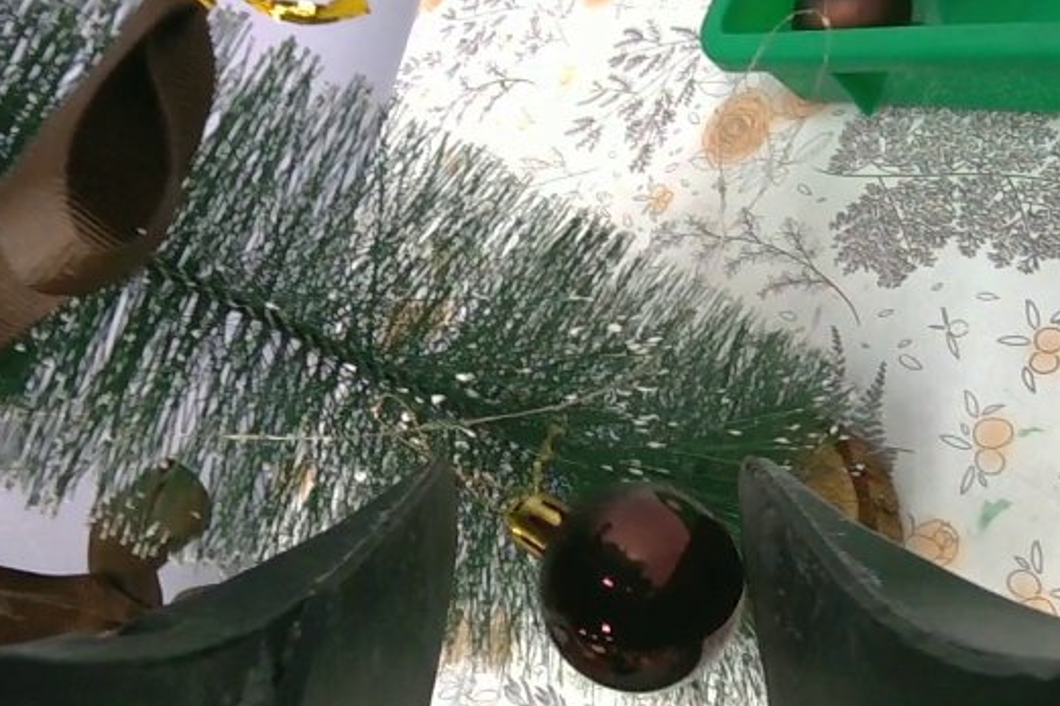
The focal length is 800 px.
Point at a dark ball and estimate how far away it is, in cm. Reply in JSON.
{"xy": [641, 574], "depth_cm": 15.0}
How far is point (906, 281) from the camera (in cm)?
31.0
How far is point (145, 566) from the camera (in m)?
0.176
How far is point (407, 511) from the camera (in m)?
0.115
